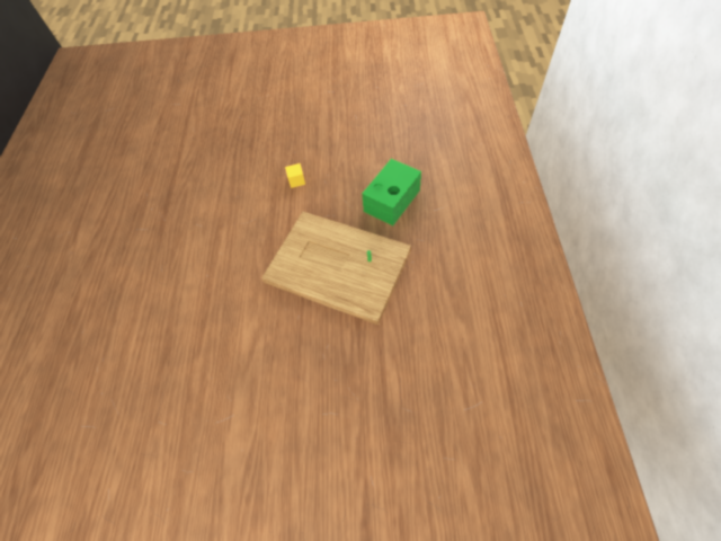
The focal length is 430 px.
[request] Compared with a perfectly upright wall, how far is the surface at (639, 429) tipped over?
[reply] 0°.
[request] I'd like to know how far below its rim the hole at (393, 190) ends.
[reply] 0.015 m.
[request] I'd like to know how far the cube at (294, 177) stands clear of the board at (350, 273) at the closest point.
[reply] 0.078 m.
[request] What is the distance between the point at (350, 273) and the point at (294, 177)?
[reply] 0.240 m.
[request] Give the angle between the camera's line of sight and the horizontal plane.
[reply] 59°.
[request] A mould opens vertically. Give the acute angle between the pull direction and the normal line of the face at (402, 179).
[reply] 0°.
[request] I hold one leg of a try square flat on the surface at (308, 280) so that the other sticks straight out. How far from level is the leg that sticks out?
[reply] 90°.
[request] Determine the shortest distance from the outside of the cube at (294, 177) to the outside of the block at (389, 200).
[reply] 0.137 m.
